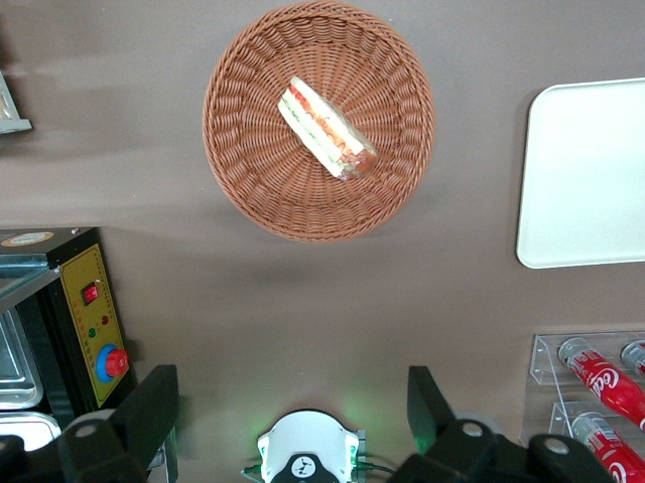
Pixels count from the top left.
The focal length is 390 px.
Query: How far is point 530,204 from point 324,271 in inches? Digits only.
Result: 12.8
Query: what depth is point 324,271 at
Give it in inches. Digits only.
Result: 24.4
Query: Distance from camera to point 561,412: does it exceed 10 in? Reply YES or NO.
Result: YES.
Query: depth check: point 485,239 vs point 7,271, which is farther
Result: point 485,239
Query: From where the camera stands, is point 275,382 or point 625,88 closer?
Result: point 625,88
Query: Range to point 530,204 in inches? Digits only.
Result: 22.7
Query: Work out how far point 7,271 is from point 485,239. Give it in inches. Digits only.
Result: 25.4
